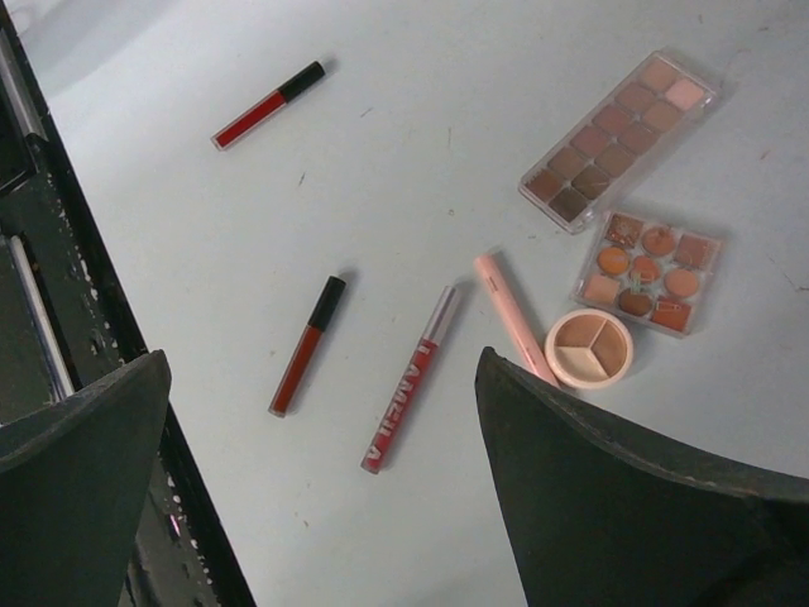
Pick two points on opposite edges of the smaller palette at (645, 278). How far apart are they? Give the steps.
Actual size ≈ 6.5 cm
Edge pixels: (631, 319), (664, 225)
Size in the image = √((664 - 631)² + (319 - 225)²) = 100 px
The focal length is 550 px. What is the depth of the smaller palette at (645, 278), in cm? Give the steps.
Depth = focal length · actual size / size in the image = 550 · 6.5 / 100 = 35.8 cm
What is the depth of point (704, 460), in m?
0.078
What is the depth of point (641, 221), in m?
0.348
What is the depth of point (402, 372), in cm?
36.9
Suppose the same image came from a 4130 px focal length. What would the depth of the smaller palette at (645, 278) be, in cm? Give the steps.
Depth = focal length · actual size / size in the image = 4130 · 6.5 / 100 = 268.4 cm
